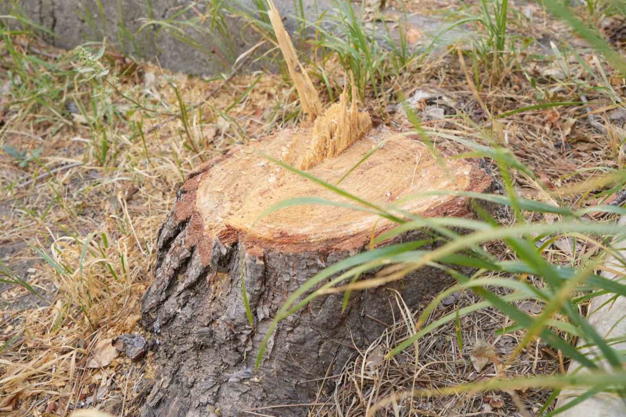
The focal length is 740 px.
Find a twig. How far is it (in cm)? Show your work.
Location: (50, 173)
Opposite edges: (18, 186), (81, 162)
Apparent span = √((81 − 18)² + (186 − 162)²) = 67 px
Physical span ≈ 8.9 cm
Depth = focal length × physical span ÷ apparent span = 740 × 8.9 ÷ 67 = 98.3 cm
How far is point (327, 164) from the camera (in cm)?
70.5
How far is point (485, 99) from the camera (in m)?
0.867
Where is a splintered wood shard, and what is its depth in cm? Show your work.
Location: (337, 130)
Opposite edges: (305, 169), (355, 90)
Apparent span = √((355 − 305)² + (169 − 90)²) = 93 px
Physical span ≈ 9.0 cm
Depth = focal length × physical span ÷ apparent span = 740 × 9.0 ÷ 93 = 71.6 cm
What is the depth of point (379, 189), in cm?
66.3
